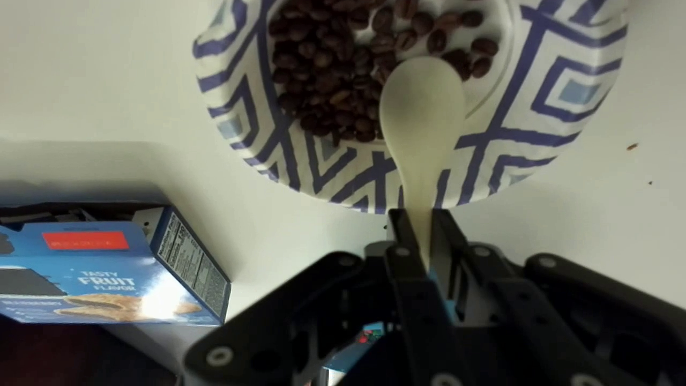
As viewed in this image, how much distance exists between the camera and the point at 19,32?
0.165 metres

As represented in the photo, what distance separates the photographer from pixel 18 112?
0.668 feet

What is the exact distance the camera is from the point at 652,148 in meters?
0.213

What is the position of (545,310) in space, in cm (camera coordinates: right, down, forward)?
(4.7, 2.7, 9.2)

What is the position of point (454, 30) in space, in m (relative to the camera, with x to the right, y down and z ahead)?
(0.044, -0.066, 0.159)

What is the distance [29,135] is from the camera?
21.8 centimetres

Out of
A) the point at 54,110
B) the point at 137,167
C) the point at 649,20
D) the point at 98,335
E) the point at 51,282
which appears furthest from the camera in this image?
the point at 98,335

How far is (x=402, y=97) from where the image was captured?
0.159m

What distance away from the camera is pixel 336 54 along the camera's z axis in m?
0.166

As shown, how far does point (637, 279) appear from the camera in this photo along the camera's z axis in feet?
1.152

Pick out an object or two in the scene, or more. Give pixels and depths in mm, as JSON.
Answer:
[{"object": "white spoon", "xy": [423, 112], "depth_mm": 158}]

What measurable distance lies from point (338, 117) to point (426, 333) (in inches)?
4.91

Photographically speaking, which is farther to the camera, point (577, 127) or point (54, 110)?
point (54, 110)

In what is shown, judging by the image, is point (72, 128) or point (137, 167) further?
point (137, 167)

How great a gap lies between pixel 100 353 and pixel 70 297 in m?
1.355

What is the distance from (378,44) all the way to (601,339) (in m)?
0.129

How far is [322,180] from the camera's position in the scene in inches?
7.76

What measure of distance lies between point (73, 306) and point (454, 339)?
1.156 ft
